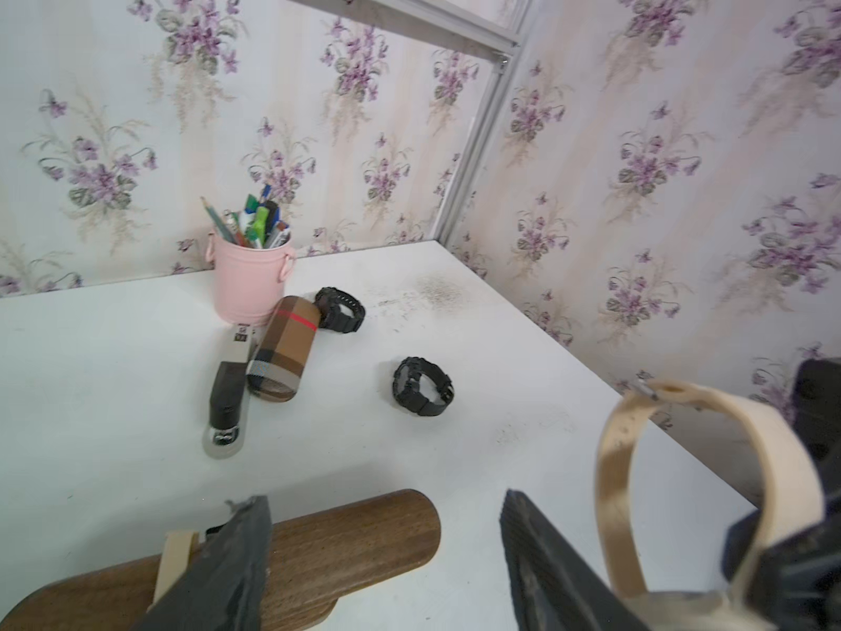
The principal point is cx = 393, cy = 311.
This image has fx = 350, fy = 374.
Locate the plaid cylinder relative to the gripper fingertips. Express the answer as x, y, z in m on the camera axes x forward, y left, z up.
=> 0.323, 0.123, 0.007
With x forward, y left, z up as the camera axes, give the position of the dark-brown wooden bar relative to the gripper's fingertips in m.
=> 0.152, 0.024, -0.098
From the gripper's fingertips, what is the position of the stapler, in m? Axes: x forward, y left, z up.
=> 0.229, 0.149, -0.026
Compute the offset of the cream watch from the fingertips (where they meet when closed) in the camera frame, x forward, y left, z up, in m.
=> 0.037, -0.086, -0.009
